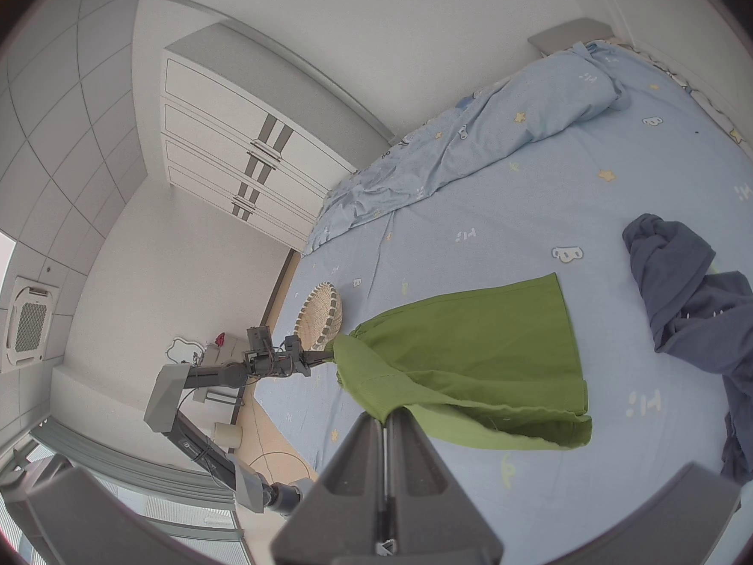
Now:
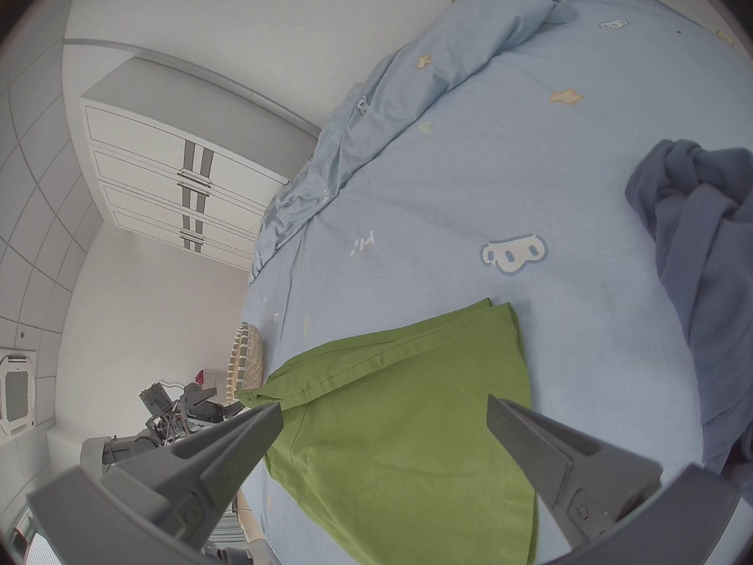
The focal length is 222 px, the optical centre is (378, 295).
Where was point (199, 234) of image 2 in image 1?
[252, 203]
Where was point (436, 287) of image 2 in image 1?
[524, 266]
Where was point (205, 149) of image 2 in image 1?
[285, 126]
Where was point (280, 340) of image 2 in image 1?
[368, 299]
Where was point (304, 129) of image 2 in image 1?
[370, 123]
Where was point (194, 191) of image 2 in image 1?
[261, 162]
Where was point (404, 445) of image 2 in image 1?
[505, 348]
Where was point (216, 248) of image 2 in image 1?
[265, 219]
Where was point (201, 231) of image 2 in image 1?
[255, 201]
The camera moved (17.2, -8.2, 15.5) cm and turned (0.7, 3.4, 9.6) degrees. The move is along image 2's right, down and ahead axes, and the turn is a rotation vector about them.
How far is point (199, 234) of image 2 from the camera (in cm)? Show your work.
Same point in image 1: (252, 203)
Lens distortion: too large to triangulate
Estimated depth ≈ 162.4 cm
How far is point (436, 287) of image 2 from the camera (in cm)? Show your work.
Same point in image 1: (524, 266)
Lens distortion: too large to triangulate
Estimated depth ≈ 21.5 cm
